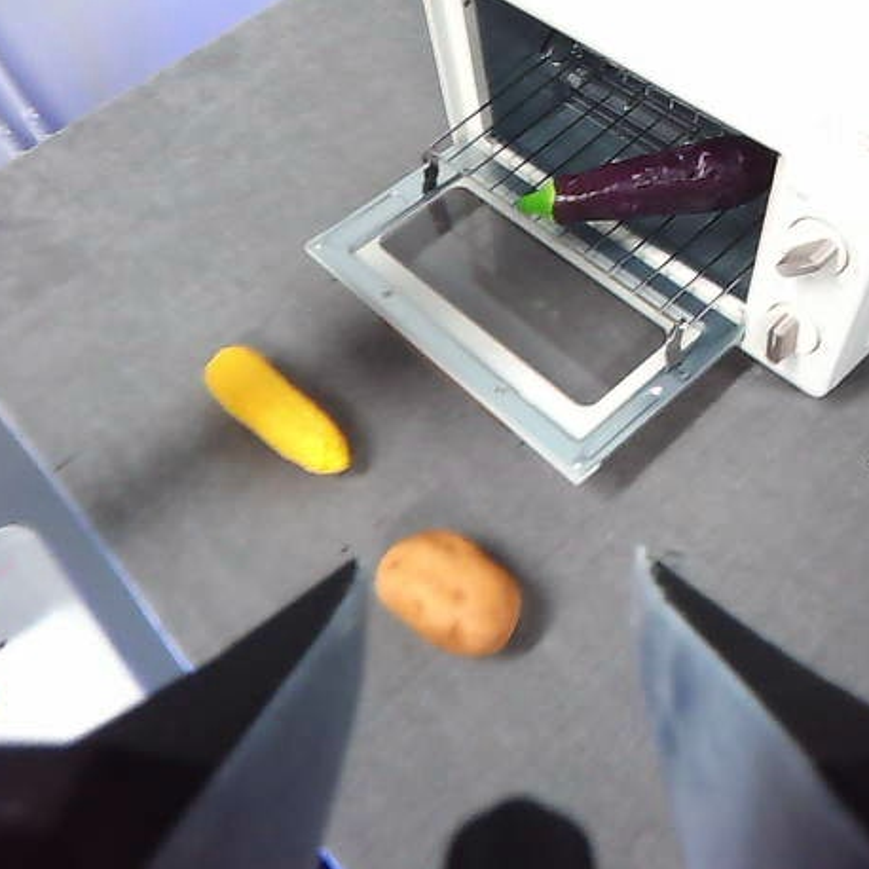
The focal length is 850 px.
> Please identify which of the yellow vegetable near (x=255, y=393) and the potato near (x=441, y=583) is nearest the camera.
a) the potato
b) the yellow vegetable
a)
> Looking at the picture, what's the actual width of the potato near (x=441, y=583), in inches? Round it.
2 inches
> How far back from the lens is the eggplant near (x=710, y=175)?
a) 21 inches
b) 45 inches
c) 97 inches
a)
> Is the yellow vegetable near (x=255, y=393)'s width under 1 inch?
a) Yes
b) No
b)
